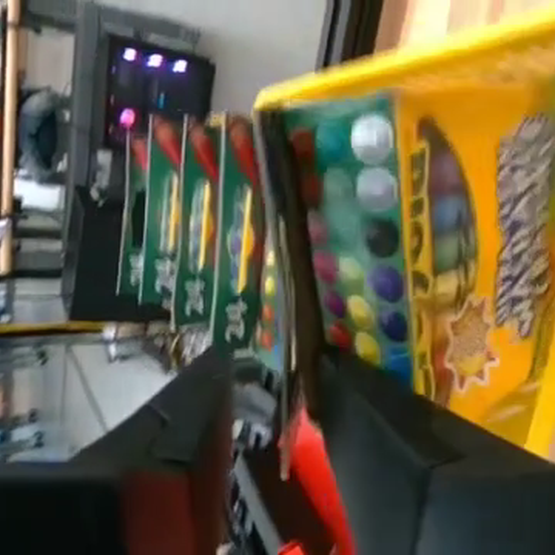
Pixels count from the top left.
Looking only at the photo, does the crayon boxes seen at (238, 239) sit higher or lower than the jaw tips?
higher

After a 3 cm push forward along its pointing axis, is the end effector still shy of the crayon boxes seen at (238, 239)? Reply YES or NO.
NO

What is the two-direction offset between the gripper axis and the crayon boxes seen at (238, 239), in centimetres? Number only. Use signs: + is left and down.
0.9, -2.6

